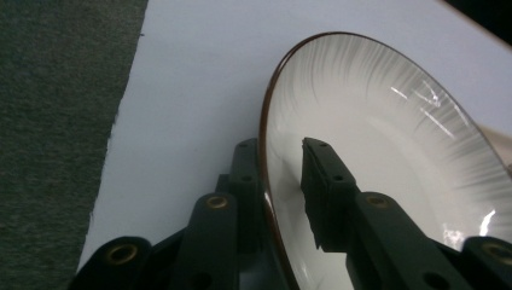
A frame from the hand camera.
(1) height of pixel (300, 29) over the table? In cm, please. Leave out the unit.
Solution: 0.0
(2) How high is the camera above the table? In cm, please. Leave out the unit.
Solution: 10.1
